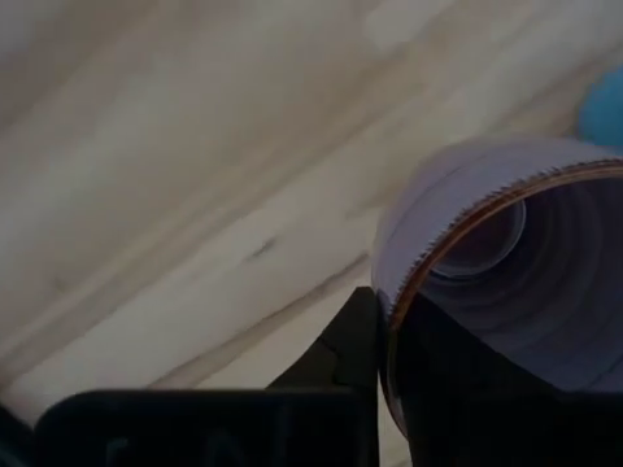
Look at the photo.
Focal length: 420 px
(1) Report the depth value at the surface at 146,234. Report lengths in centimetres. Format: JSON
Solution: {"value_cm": 26.0}
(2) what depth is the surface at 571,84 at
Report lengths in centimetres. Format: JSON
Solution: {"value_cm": 22.7}
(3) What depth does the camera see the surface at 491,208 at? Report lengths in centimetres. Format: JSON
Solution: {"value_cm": 7.9}
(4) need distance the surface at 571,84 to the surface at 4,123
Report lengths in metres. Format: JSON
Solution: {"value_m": 0.318}
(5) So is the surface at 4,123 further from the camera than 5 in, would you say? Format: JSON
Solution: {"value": true}
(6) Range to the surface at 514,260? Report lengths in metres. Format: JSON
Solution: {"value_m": 0.161}
